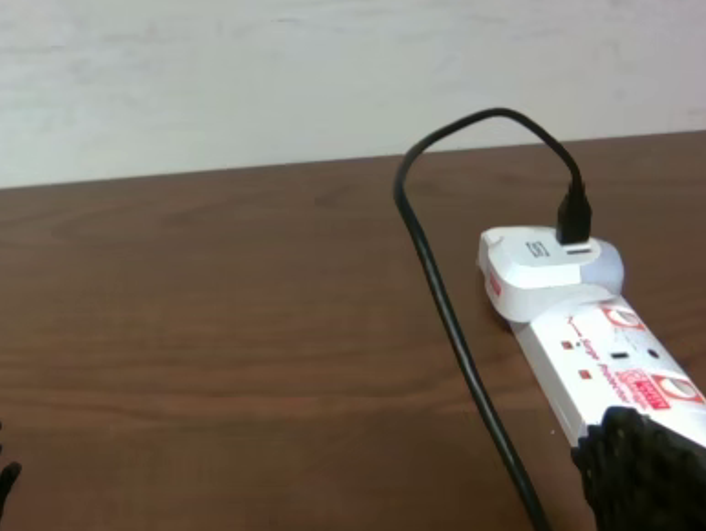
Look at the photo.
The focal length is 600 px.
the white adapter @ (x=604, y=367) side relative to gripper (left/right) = right
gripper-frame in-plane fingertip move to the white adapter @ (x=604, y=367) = right by 16 centimeters, down by 10 centimeters
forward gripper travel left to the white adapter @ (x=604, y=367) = 18 centimeters
